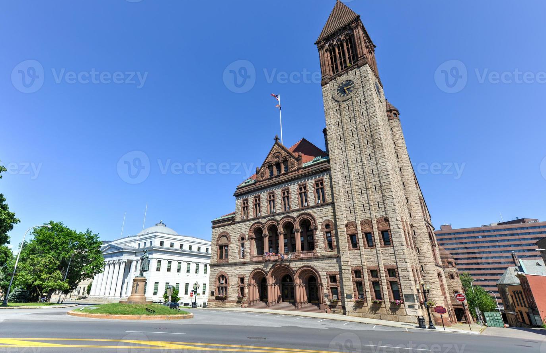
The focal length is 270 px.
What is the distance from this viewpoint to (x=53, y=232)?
4274 cm

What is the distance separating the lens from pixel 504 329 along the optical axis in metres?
29.5

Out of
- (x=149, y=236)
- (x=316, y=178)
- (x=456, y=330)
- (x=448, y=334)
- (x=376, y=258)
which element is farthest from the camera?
(x=149, y=236)

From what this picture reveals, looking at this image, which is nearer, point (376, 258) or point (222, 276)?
point (376, 258)

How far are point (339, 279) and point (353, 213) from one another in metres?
7.64

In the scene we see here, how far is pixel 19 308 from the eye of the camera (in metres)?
27.2

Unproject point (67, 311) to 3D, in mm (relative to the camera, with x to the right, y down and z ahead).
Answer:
(-16937, 11211, 22403)

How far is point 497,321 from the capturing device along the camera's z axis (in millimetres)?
35938

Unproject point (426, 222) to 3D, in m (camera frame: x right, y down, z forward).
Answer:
(22.26, 6.68, 38.74)

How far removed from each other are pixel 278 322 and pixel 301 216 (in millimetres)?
15746

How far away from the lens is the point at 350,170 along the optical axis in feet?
109

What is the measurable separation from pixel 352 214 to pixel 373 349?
21.1 metres

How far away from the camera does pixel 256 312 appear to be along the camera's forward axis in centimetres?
3148

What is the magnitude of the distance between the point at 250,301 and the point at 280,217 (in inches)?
481

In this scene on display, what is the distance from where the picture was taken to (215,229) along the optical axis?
146 ft

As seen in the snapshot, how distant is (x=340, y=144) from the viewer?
35.3 meters

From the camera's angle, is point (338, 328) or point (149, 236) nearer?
point (338, 328)

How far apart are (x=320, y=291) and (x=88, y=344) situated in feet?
85.3

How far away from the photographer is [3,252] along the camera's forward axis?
31.2 m

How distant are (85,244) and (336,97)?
151 feet

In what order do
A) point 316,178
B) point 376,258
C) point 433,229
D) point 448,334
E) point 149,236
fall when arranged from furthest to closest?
point 149,236 → point 433,229 → point 316,178 → point 376,258 → point 448,334

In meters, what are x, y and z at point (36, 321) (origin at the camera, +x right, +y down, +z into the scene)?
(-13.35, 8.23, 15.34)

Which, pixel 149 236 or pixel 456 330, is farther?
pixel 149 236
